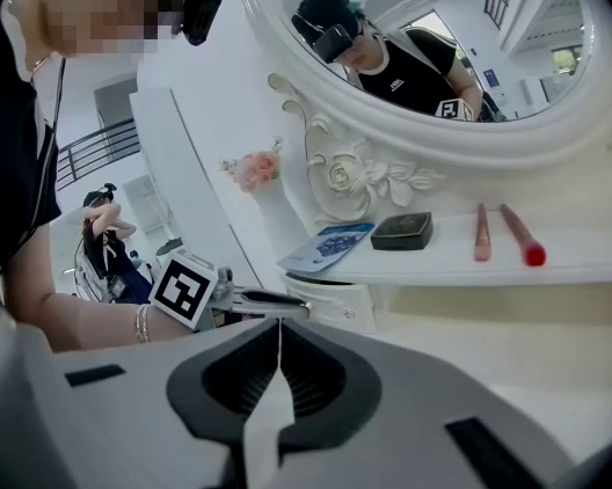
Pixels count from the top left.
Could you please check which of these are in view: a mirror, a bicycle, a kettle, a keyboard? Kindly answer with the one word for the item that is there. Mirror
The drawer at (x=333, y=297) vs the spot at pixel (x=198, y=152), which is nearer the lens? The drawer at (x=333, y=297).
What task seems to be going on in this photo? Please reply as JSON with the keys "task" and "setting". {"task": "using hand-held grippers to handle or arrange items at a dressing table", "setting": "white vanity with a mirror"}
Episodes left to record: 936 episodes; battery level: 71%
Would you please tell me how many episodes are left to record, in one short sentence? There are 936 episodes left to record.
does the spot at pixel (x=205, y=155) sit further than 1700 millimeters away from the lens
Write 1 for yes and 0 for no. 0
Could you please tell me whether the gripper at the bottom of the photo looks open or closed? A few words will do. It looks closed
